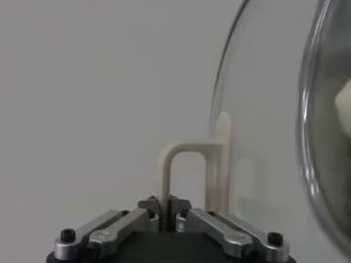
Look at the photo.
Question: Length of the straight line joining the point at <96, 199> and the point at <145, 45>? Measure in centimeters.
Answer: 28.3cm

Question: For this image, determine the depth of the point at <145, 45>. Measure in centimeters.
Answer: 54.2cm

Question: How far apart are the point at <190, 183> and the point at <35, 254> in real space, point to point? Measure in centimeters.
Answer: 30.4cm

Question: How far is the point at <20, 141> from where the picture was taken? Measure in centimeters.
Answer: 53.8cm

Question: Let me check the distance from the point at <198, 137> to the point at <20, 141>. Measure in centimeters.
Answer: 31.4cm

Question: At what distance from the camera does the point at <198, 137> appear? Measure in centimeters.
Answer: 54.9cm

